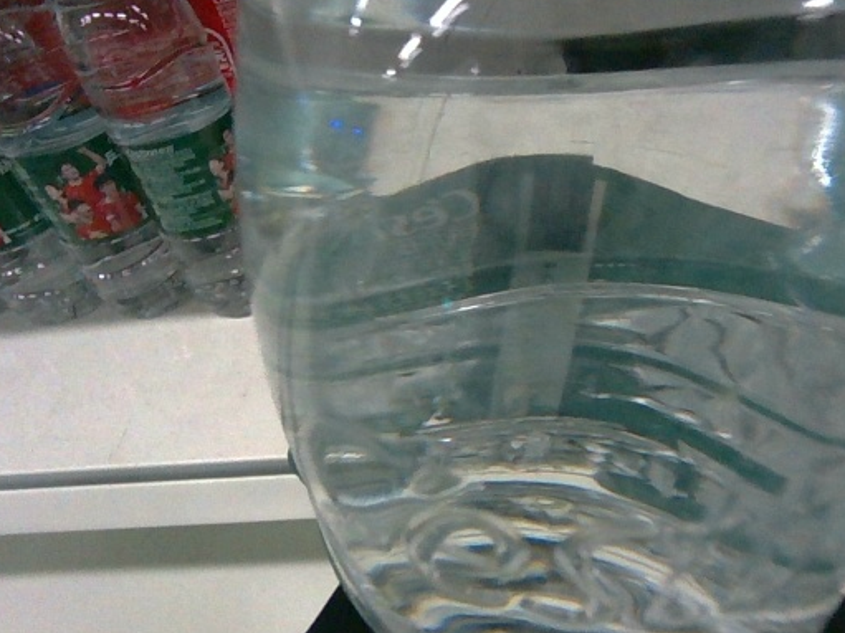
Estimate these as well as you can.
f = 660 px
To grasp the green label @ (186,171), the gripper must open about 4.5cm.
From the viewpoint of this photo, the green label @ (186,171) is 33.3cm away.
